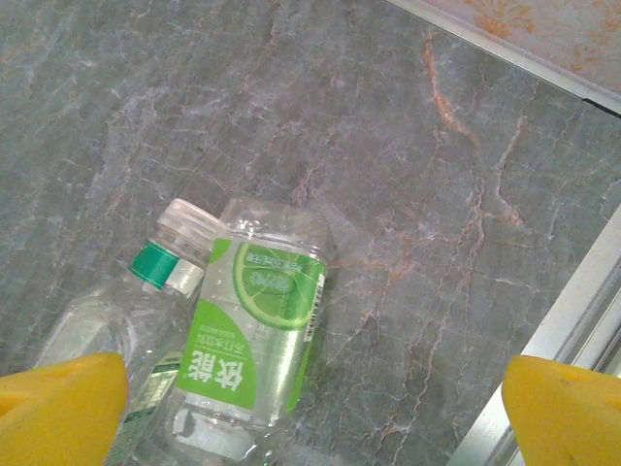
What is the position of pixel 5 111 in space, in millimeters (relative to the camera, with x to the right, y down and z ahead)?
(-247, -95, 300)

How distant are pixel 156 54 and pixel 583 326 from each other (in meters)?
0.34

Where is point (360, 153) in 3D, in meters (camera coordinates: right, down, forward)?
(0.030, -0.050, 0.249)

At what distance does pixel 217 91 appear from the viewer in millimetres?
277

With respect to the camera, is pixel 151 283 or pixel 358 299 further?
pixel 358 299

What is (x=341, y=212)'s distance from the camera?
24.0cm

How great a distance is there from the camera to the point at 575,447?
0.07 m

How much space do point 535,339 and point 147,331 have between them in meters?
0.20

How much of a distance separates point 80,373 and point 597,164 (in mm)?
274

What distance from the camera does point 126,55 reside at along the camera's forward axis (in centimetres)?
29.8

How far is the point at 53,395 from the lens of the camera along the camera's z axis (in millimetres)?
69

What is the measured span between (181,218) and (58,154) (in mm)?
150

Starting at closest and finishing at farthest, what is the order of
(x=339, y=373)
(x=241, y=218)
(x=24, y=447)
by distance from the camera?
(x=24, y=447) → (x=241, y=218) → (x=339, y=373)

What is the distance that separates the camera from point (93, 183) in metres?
0.27

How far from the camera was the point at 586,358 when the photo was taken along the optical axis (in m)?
0.20

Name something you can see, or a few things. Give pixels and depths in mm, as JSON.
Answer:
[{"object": "green-labelled bottle", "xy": [257, 330], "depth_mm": 171}, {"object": "worktop", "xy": [388, 146], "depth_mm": 247}]

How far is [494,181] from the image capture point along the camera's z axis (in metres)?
0.23

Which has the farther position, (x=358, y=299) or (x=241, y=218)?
(x=358, y=299)
